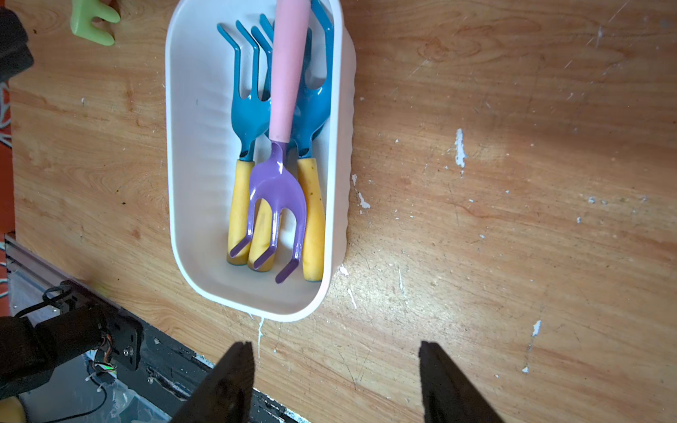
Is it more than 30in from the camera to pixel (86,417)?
no
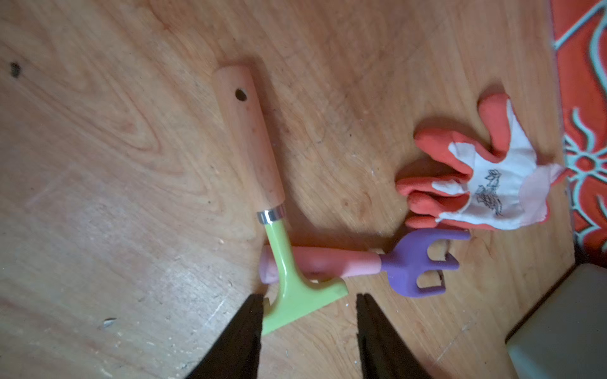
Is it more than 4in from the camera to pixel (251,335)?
no
